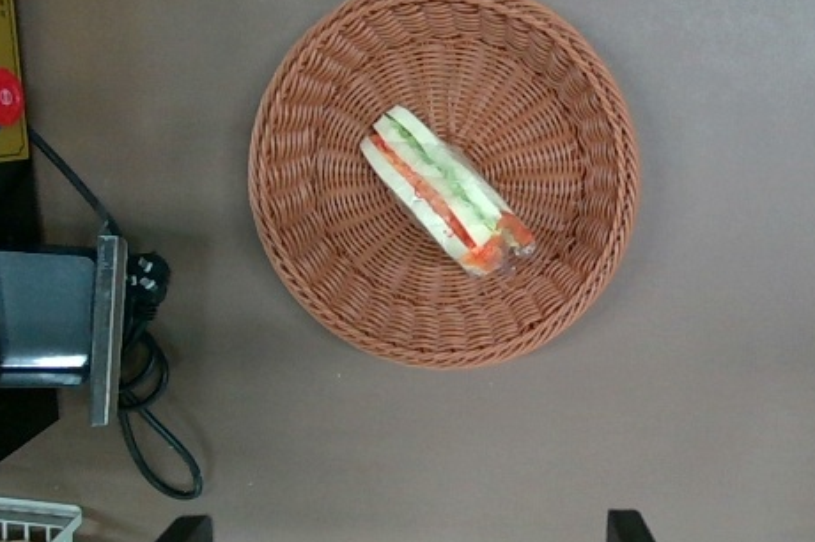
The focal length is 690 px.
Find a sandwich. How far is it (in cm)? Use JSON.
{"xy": [447, 192], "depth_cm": 46.9}
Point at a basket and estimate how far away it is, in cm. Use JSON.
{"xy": [341, 261], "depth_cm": 56.2}
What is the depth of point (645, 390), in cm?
61.1
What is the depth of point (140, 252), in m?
0.577
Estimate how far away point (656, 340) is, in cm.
60.1
